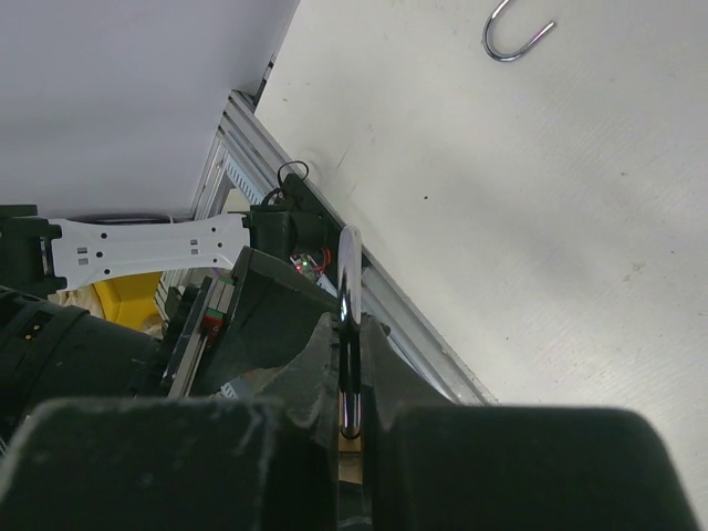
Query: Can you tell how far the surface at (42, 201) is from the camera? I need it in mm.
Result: 686mm
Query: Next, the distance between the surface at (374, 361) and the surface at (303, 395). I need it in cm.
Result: 2.4cm
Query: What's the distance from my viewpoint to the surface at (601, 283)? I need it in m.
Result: 0.394m
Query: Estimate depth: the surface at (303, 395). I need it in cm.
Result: 7.7cm
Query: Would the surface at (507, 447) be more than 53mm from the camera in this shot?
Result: no
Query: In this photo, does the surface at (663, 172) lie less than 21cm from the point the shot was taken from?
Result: no
